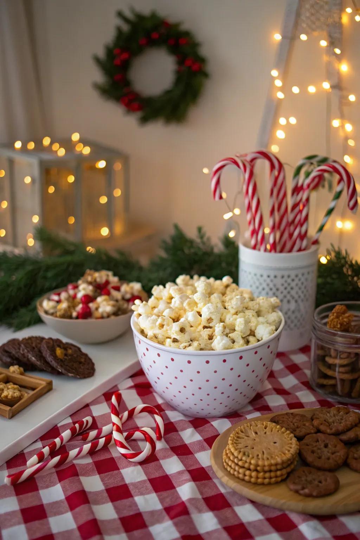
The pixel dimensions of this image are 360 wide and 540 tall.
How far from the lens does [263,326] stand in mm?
980

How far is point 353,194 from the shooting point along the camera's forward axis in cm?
120

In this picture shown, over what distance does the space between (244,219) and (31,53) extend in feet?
4.20

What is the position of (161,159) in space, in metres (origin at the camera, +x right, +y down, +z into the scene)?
(-0.08, -0.48, 2.32)

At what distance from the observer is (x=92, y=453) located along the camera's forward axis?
93cm

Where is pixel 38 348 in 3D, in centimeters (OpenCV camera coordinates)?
(-31, 17, 115)

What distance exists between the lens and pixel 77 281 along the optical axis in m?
1.52

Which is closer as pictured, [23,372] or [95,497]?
[95,497]

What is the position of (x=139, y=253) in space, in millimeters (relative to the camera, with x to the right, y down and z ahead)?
(-178, -73, 2320)

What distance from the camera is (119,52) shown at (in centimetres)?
208

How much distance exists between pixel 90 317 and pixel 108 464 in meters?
0.43

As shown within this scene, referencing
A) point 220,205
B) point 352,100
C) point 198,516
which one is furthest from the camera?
point 220,205

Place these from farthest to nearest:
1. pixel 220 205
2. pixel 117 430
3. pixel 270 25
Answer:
pixel 220 205 → pixel 270 25 → pixel 117 430

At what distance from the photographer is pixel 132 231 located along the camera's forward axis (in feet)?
7.69

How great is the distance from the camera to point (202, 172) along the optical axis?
2199 millimetres

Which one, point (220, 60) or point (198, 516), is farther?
point (220, 60)

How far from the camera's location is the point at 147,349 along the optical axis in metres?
0.98

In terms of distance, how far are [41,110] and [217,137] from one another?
0.92 meters

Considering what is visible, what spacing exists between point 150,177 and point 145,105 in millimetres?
345

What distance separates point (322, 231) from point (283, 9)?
0.76 meters

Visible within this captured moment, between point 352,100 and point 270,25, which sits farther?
point 270,25

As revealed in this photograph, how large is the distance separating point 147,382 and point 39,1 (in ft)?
6.43

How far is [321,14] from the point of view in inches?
55.7
